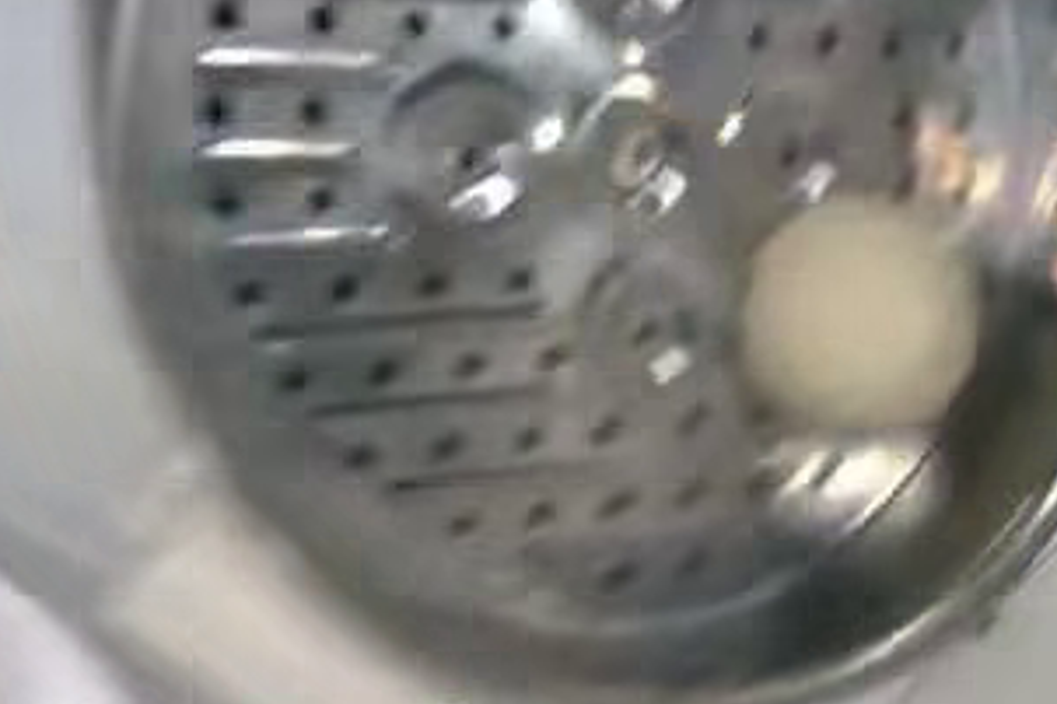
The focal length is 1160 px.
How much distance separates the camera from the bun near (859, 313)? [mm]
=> ~337 millimetres
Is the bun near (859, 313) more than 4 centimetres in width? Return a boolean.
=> True
